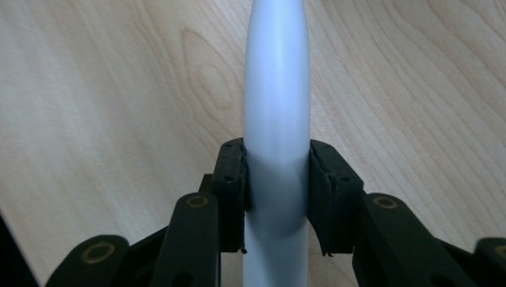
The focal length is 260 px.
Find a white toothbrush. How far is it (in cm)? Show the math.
Location: (276, 120)
Edges: (245, 143), (308, 143)
Size in pixels = 308 - 245 = 63 px
True size ≈ 2.2 cm
Distance from the camera = focal length * true size / size in pixels = 260 * 2.2 / 63 = 9.1 cm
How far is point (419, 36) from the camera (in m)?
0.12
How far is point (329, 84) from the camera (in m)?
0.12
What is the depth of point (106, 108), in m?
0.13
